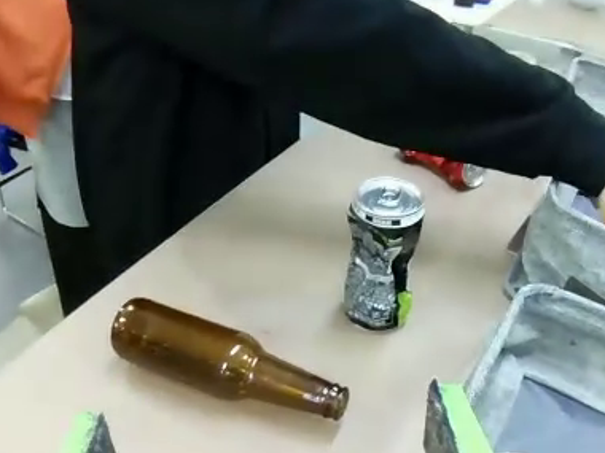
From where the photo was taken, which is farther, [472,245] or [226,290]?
[472,245]

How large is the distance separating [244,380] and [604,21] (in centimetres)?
235.9

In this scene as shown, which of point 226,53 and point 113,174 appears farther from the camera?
point 113,174

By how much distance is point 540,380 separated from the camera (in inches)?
17.30

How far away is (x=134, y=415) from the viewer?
1.376 feet

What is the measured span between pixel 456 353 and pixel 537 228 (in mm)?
140

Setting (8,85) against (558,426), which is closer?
(558,426)

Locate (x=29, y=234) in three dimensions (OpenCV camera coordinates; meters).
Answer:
(-1.067, 0.021, 2.094)

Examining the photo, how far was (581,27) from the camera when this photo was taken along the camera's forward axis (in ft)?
6.397

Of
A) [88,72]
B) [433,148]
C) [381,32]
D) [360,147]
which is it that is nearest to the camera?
[381,32]

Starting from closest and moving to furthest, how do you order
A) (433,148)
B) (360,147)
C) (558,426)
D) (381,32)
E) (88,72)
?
1. (558,426)
2. (381,32)
3. (433,148)
4. (88,72)
5. (360,147)

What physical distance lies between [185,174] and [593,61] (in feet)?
2.483

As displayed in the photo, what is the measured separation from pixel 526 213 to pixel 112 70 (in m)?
0.508

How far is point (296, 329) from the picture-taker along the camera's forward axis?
0.504 meters

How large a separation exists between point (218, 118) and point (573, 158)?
0.414 m

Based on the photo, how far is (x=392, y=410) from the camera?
431 mm

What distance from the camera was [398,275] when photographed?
471mm

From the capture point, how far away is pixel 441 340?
494 millimetres

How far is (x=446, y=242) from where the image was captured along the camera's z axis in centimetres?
61.7

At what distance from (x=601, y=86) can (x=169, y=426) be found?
94.8cm

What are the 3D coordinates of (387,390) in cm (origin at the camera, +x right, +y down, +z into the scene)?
(7.0, 13.1, 44.9)

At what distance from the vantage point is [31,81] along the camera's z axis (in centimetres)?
87.9

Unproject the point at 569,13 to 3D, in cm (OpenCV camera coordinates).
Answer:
(112.6, -90.0, 214.2)
